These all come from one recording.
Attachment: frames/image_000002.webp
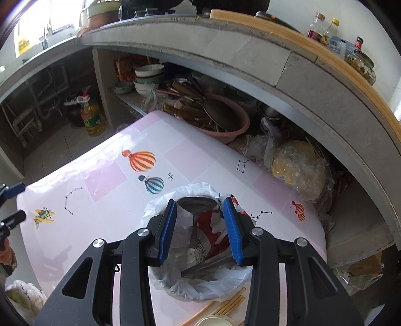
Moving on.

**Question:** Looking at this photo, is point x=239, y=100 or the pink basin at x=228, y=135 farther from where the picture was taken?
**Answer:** point x=239, y=100

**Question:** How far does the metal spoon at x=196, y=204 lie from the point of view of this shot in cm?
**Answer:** 14

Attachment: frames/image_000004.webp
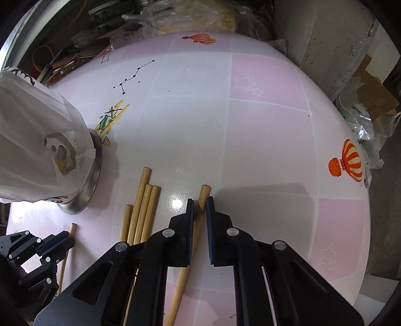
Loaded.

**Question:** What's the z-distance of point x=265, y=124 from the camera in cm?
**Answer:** 14

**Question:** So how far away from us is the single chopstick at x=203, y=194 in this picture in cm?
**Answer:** 13

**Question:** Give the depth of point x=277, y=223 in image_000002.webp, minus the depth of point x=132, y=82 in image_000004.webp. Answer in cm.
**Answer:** 11

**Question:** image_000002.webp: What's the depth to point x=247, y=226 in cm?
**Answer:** 9

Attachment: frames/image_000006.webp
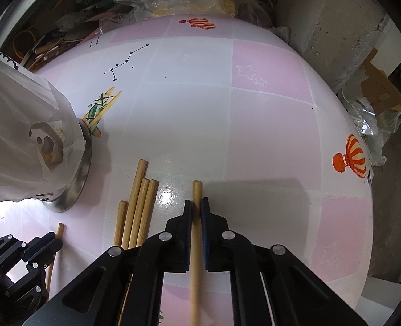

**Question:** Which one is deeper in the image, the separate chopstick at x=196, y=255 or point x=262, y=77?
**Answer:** point x=262, y=77

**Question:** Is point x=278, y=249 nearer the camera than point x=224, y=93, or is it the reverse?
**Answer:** point x=278, y=249

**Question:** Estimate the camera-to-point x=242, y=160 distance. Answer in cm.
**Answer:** 14

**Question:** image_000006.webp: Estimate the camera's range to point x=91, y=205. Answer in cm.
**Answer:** 13

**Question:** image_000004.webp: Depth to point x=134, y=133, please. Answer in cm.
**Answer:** 16

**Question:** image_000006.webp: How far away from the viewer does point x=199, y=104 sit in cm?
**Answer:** 15

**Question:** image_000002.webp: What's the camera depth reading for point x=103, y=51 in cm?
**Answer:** 58

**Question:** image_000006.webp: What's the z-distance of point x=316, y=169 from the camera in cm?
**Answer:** 13

